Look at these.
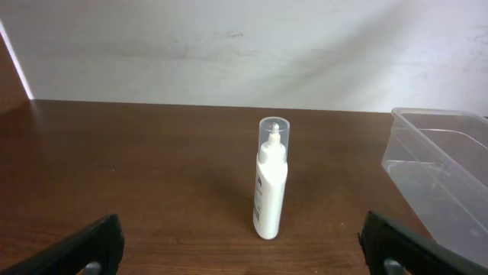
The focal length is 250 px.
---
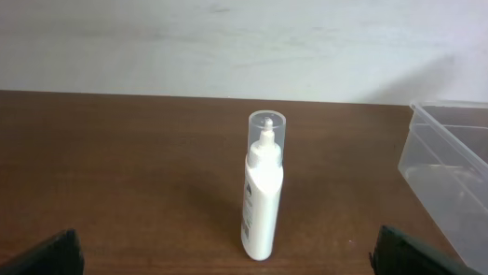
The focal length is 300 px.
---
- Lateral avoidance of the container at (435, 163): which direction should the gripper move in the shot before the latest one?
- Left.
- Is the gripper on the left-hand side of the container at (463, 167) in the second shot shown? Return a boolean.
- True
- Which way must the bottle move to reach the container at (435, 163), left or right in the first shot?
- Right.
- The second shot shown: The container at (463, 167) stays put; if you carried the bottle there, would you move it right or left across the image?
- Right.
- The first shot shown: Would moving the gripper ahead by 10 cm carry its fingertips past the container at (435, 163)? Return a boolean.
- False
